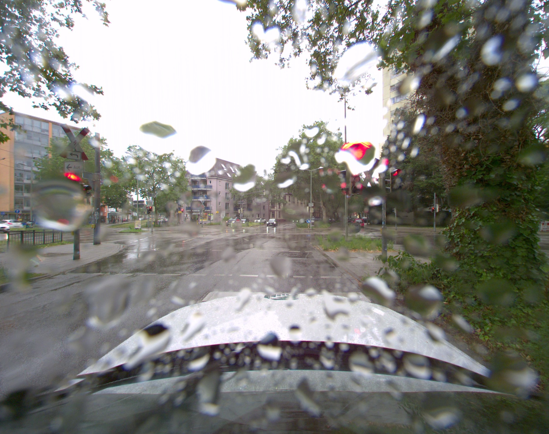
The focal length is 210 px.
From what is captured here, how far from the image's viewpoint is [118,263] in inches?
263

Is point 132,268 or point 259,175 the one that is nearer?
point 132,268

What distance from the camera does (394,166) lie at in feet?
22.1

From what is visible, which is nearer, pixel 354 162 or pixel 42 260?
pixel 354 162

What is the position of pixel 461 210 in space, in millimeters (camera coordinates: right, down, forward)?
(33654, -961, 37676)

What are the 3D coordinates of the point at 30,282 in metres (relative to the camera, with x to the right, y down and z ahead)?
(-6.05, 1.60, 5.01)

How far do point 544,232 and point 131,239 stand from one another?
3714 centimetres

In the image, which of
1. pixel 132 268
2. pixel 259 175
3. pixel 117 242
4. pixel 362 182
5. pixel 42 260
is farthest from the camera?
pixel 259 175

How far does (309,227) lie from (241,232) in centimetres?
1046

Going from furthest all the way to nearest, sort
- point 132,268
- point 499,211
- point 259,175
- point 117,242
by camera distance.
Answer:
point 259,175
point 499,211
point 117,242
point 132,268

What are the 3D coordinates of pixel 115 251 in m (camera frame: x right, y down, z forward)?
(-7.71, 1.68, 9.74)

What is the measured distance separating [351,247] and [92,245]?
14.7 m

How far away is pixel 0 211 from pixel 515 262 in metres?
75.9

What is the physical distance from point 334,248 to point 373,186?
3451 millimetres

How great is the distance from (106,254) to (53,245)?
23.4ft

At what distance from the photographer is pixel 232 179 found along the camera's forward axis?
5772 cm

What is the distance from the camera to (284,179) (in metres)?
40.4

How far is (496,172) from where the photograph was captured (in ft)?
79.8

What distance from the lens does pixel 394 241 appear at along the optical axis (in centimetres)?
955

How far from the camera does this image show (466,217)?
3725 cm

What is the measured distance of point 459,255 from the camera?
3.17 m

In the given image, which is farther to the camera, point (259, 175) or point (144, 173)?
point (259, 175)

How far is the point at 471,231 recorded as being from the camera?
22.4 metres
